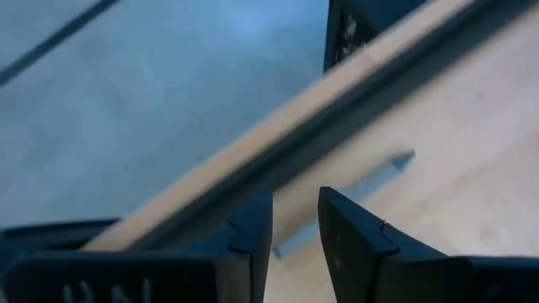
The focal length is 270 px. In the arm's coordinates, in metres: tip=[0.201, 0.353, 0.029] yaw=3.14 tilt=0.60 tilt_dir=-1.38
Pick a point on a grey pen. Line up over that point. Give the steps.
Grey pen: pixel (390, 169)
Spot straight below the gripper: (300, 206)
Offset right in the picture ≈ 0.046 m
Offset up in the picture ≈ 0.018 m
Picture right, in the arm's axes = (cos(yaw), sin(yaw)) = (cos(3.14), sin(3.14)) = (-1.000, 0.002)
Picture up, in the arm's axes = (-sin(yaw), cos(yaw)) = (-0.002, -1.000)
Move = offset right × picture right + offset up × picture up = 0.046 × (-1.000, 0.002) + 0.018 × (-0.002, -1.000) = (-0.046, -0.018) m
New position = tip + move = (0.201, 0.353) + (-0.046, -0.018) = (0.155, 0.335) m
Distance to move = √((-0.046)² + (-0.018)²) = 0.049 m
Already lined up (within 0.02 m)? 0.049 ≥ 0.02, so no
